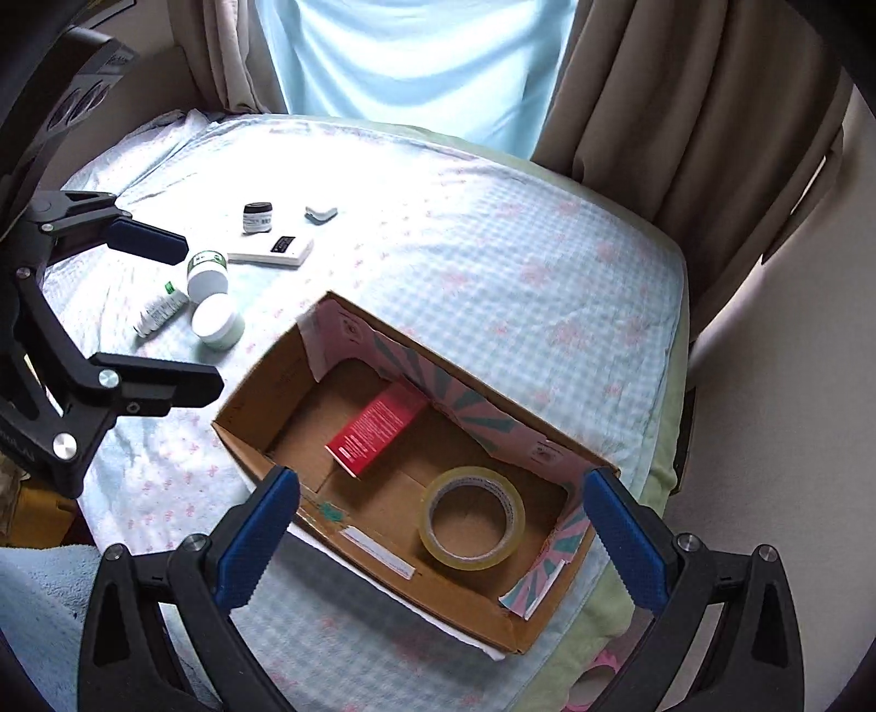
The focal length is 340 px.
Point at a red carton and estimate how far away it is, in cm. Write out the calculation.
Position in the image: (376, 428)
Endpoints: (339, 464), (415, 387)
Apparent span = √((415 - 339)² + (464 - 387)²) = 108 px
True span ≈ 10.4 cm
Depth = focal length × true span / apparent span = 340 × 10.4 / 108 = 32.7 cm
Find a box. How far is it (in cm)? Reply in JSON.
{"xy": [246, 438], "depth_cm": 28.7}
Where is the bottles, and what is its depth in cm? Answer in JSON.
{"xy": [207, 273], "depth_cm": 38.0}
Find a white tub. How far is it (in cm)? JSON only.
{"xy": [218, 322], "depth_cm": 36.2}
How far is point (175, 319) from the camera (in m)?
0.41
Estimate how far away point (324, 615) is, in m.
0.25
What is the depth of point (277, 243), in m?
0.45
